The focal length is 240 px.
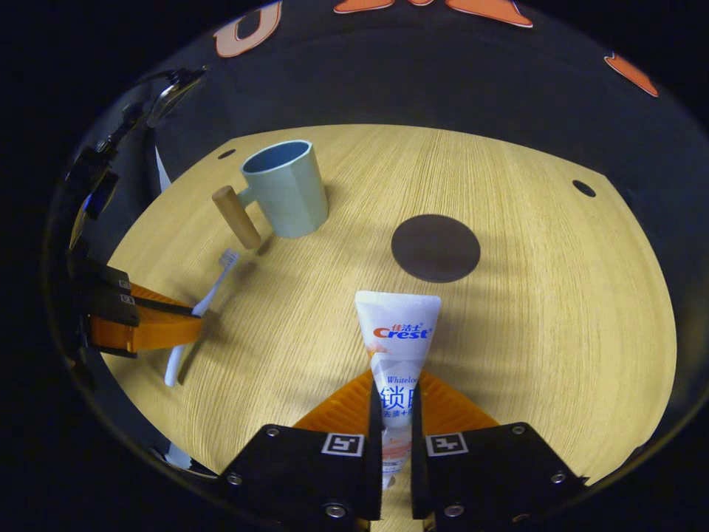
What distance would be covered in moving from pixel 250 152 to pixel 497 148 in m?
0.514

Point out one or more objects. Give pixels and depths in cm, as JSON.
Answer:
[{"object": "coaster", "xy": [435, 248], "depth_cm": 20.7}, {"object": "toothpaste", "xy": [397, 347], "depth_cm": 11.4}, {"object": "desk", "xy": [545, 310], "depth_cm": 15.3}, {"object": "cup", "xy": [285, 188], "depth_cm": 19.5}]

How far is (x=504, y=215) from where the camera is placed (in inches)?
8.88

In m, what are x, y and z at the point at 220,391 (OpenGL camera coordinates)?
(-0.126, -0.122, -0.157)

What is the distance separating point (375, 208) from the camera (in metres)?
0.254

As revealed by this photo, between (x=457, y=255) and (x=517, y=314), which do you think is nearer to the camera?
(x=517, y=314)

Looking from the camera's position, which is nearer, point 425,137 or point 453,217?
point 453,217

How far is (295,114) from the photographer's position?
1.583ft

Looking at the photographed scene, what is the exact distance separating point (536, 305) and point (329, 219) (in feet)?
0.756

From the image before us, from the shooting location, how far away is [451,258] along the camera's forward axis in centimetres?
19.8

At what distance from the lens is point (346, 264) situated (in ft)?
0.705

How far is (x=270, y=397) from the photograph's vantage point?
0.151 m

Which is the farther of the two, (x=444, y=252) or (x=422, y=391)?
(x=444, y=252)

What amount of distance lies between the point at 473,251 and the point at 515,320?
0.271 ft

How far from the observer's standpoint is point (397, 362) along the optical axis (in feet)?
0.369

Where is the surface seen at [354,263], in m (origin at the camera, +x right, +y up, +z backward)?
(0.000, 0.003, -0.214)

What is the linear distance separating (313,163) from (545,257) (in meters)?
0.255

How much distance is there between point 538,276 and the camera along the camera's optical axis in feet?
0.569
